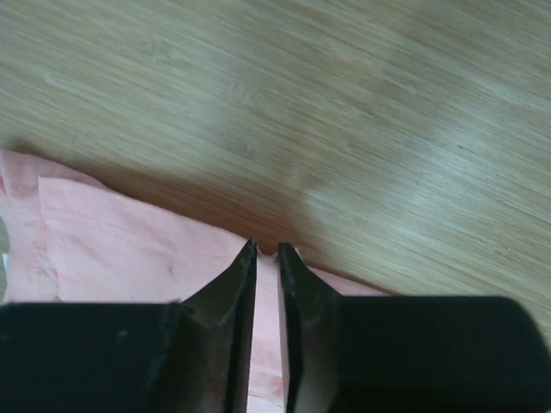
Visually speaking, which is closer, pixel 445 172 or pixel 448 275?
pixel 445 172

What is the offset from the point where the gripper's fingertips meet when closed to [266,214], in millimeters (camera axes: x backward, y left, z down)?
(-32, 2, -15)

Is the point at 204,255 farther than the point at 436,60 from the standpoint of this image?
Yes

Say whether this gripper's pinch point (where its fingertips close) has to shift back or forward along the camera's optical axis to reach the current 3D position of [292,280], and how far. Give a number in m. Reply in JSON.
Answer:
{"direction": "back", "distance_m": 0.049}

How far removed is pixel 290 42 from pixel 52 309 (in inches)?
5.12

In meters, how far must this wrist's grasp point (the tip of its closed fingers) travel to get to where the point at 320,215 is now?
0.04

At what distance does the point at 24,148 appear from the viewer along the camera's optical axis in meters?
0.19

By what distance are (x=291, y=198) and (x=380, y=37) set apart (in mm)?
82

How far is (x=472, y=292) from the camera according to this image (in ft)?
0.59

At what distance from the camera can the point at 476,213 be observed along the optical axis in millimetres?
157

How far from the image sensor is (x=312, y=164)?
0.528 feet

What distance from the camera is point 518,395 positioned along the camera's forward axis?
0.096 ft

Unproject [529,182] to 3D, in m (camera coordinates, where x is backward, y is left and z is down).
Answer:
(-0.145, -0.109, -0.011)

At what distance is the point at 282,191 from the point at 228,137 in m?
0.04

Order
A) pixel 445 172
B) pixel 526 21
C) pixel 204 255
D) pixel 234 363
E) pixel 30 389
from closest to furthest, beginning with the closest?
pixel 30 389
pixel 234 363
pixel 526 21
pixel 445 172
pixel 204 255

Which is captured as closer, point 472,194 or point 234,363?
point 234,363

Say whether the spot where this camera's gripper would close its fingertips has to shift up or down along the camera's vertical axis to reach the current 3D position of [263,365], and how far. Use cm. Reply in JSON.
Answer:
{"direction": "down", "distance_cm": 8.2}

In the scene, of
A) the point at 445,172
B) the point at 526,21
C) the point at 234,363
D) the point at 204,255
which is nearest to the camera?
the point at 234,363

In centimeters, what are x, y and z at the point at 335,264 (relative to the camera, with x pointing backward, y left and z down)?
(-19.0, -3.3, 3.2)

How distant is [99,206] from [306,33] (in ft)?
0.44

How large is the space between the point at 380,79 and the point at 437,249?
90 mm

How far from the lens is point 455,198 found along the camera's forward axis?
15.5 cm

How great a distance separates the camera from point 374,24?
0.413 feet

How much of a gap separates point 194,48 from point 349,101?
0.229 feet

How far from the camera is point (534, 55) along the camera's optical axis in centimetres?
12.1

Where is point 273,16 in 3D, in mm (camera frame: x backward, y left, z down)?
(-131, 1, -75)

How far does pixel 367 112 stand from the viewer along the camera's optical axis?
0.470ft
